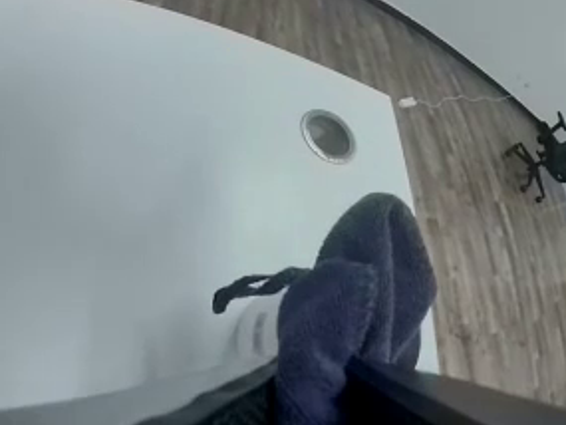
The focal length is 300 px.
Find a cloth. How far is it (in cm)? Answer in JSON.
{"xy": [374, 255], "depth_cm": 11.2}
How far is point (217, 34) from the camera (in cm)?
27.3
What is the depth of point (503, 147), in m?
2.523
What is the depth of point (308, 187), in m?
0.261
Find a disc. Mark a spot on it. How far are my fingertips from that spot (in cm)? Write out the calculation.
Where the fingertips would meet: at (299, 358), depth ≈ 10.7 cm
Disc: at (328, 136), depth ≈ 29.7 cm
Ahead = object depth − fingertip depth = 29.7 − 10.7 = 19.0 cm
Right of the fingertips ≈ 1.7 cm
Down from the fingertips ≈ -13.5 cm
Total distance = √(ahead² + right² + down²) = √(19.0² + 1.7² + (-13.5)²) = 23.4 cm
